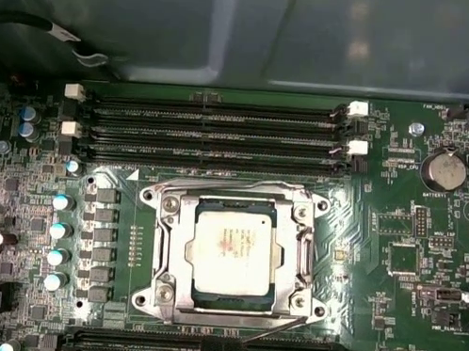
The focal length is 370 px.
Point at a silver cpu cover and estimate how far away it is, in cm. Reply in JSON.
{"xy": [234, 240], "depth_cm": 19.2}
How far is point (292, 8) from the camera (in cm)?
13.9
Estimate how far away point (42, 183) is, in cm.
20.2
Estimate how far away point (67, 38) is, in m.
0.170
